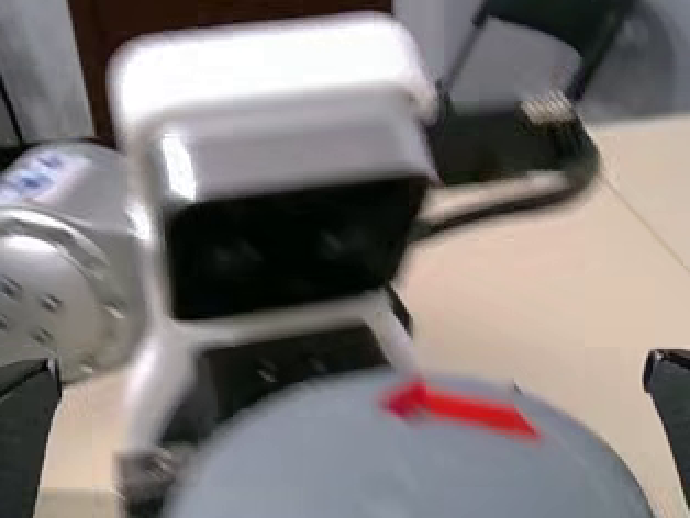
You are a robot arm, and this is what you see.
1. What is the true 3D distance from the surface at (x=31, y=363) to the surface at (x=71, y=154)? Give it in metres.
0.156
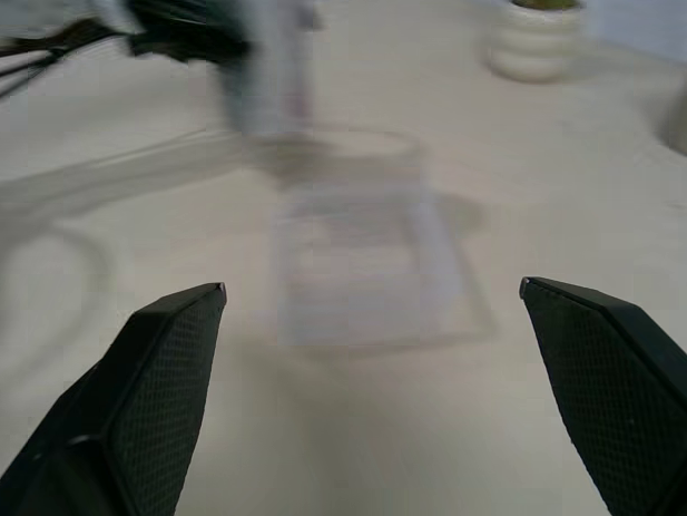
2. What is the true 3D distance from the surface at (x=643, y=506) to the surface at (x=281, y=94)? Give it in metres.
0.222
